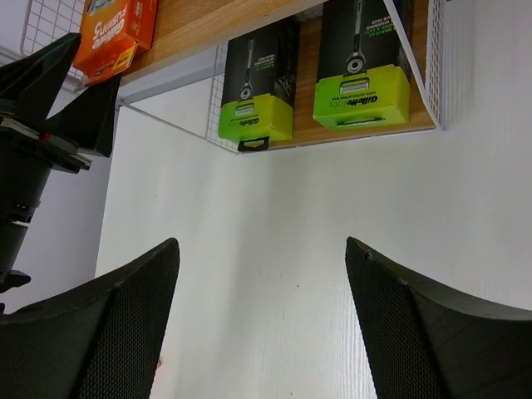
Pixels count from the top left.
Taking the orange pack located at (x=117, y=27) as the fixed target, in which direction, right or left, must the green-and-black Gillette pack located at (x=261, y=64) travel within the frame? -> left
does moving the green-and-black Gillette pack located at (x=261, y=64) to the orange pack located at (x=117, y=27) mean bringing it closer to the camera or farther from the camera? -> closer
